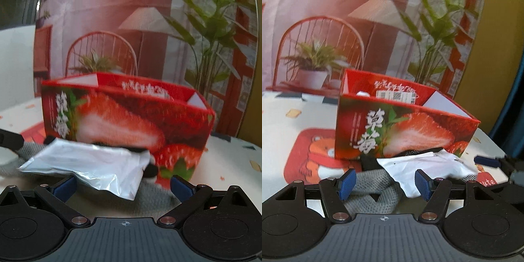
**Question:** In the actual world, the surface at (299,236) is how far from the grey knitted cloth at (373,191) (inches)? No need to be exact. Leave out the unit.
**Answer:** 6

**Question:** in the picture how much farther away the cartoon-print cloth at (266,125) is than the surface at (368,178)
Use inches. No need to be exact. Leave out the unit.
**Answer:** 3

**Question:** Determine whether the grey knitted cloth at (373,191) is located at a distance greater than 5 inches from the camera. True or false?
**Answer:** True

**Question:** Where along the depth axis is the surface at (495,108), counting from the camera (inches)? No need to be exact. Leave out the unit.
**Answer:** 28

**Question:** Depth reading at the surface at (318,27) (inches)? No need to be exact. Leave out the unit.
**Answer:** 17

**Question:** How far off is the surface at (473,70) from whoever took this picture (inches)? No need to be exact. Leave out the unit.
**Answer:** 26

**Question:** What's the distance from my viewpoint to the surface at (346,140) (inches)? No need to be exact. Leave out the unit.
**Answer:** 9

